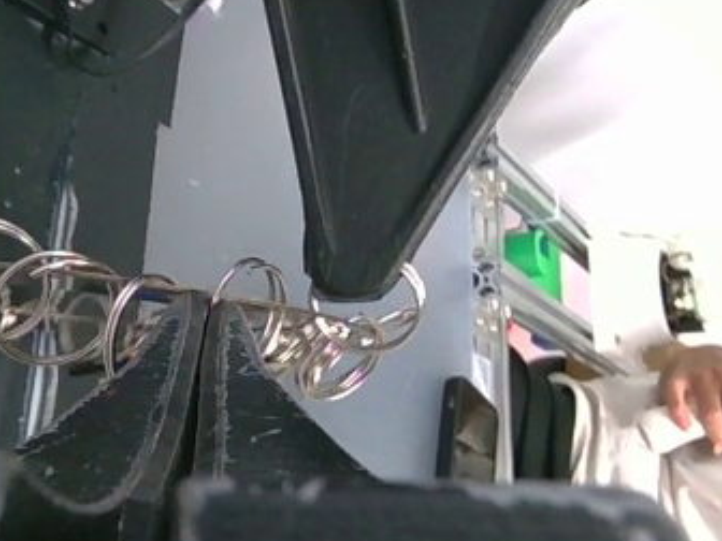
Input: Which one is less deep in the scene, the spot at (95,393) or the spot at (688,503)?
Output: spot at (95,393)
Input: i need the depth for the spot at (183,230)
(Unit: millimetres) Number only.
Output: 419
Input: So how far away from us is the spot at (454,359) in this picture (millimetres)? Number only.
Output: 677
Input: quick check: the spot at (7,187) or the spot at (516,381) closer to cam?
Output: spot at (7,187)
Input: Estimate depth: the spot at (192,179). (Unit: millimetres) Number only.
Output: 430
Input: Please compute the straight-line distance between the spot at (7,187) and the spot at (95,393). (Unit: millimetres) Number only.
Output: 263
